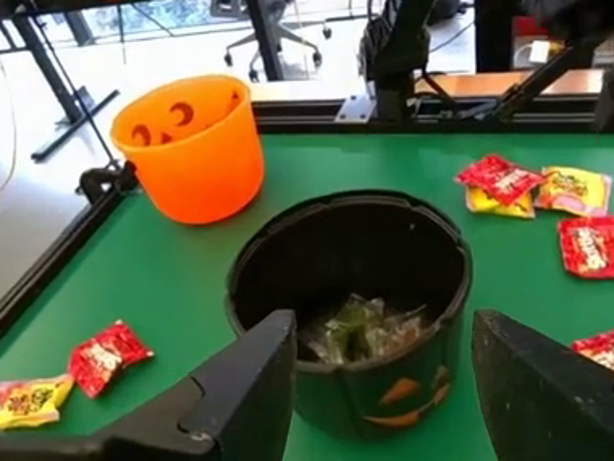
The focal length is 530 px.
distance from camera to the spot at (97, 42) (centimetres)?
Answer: That's 401.0 cm.
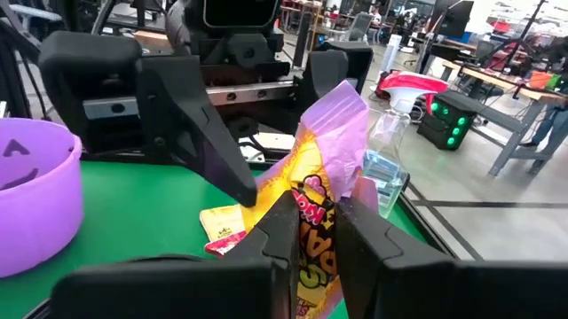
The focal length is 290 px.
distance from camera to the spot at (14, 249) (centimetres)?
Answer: That's 30.7 cm.
